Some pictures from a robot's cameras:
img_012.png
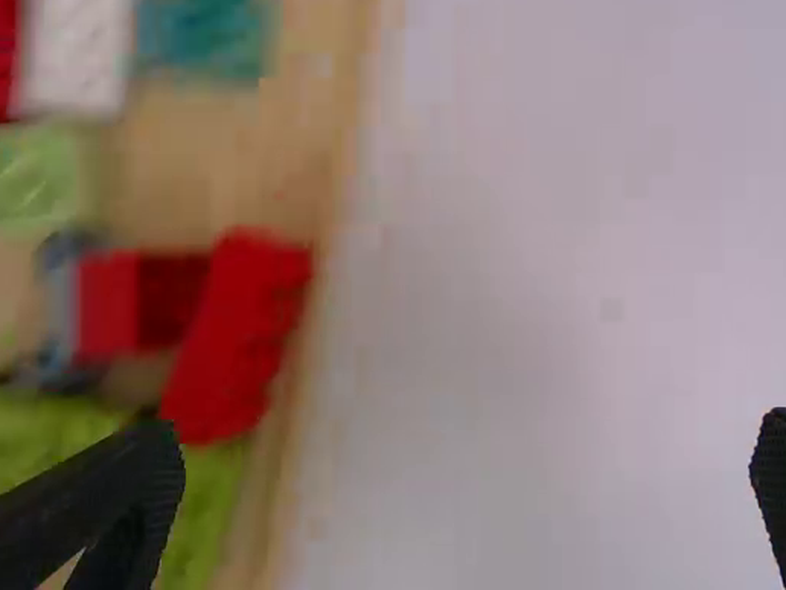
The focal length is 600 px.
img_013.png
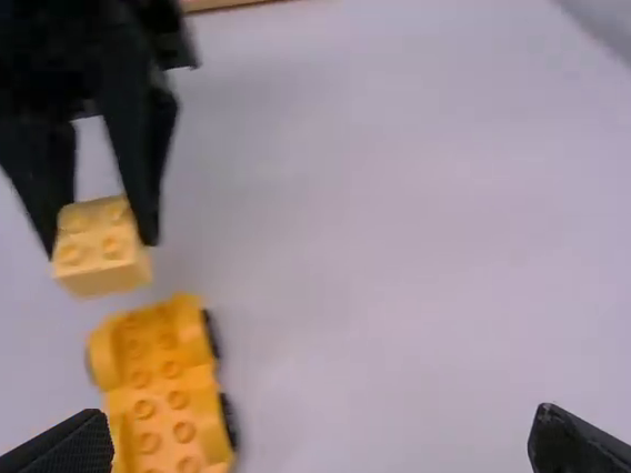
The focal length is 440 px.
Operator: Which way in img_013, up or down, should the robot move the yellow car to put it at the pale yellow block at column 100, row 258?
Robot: Up
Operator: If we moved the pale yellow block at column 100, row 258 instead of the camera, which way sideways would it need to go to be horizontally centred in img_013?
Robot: Right
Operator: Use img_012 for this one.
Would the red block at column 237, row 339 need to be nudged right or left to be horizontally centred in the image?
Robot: Right
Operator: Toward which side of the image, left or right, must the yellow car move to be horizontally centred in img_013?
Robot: Right
